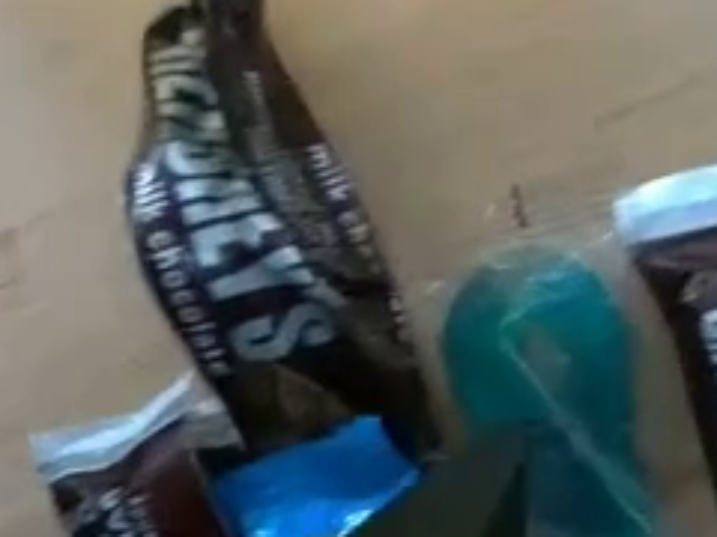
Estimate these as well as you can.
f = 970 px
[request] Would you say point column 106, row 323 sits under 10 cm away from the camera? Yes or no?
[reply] no
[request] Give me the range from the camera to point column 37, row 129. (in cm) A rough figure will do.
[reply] 17 cm
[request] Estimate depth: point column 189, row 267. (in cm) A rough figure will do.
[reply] 13 cm
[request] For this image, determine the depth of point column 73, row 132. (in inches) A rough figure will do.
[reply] 6 in
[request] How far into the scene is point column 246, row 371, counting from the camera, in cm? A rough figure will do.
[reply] 13 cm
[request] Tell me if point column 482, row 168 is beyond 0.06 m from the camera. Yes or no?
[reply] yes
